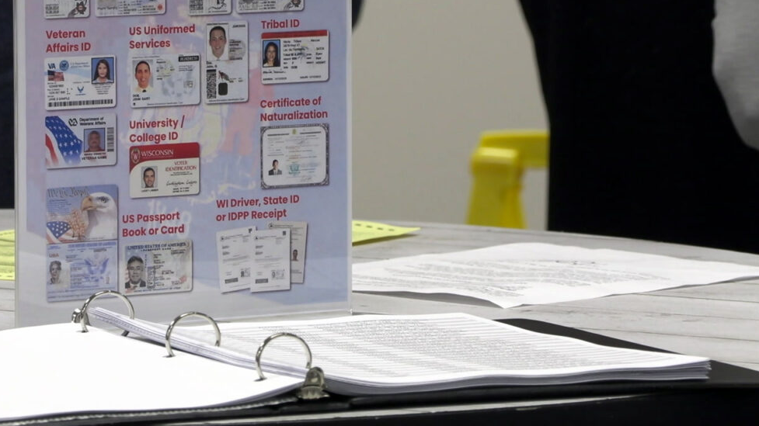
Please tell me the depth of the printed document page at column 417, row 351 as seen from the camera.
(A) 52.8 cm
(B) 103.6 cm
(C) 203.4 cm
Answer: (B) 103.6 cm
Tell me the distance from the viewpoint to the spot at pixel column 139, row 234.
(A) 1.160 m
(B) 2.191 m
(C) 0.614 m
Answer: (A) 1.160 m
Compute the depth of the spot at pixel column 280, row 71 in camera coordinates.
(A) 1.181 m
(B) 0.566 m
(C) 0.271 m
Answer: (A) 1.181 m
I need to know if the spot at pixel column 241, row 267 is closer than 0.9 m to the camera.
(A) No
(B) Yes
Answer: (A) No
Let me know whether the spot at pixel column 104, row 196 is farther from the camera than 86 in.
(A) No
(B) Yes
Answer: (A) No
